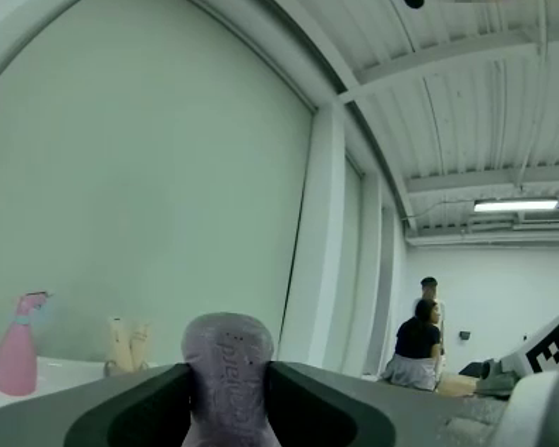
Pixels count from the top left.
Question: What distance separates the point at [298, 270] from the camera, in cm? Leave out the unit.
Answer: 124.8

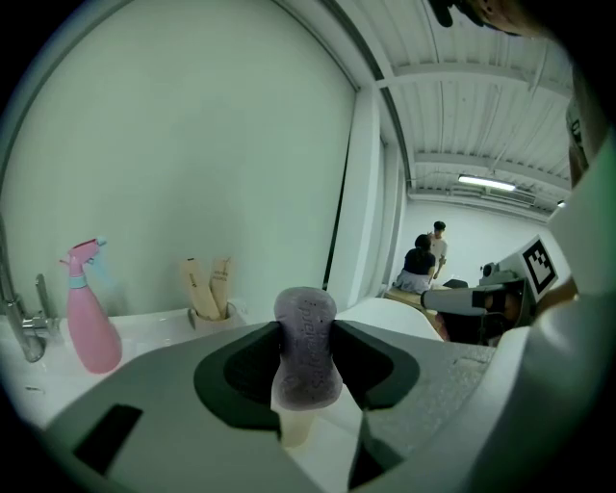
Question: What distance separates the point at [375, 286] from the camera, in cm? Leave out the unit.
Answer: 183.8

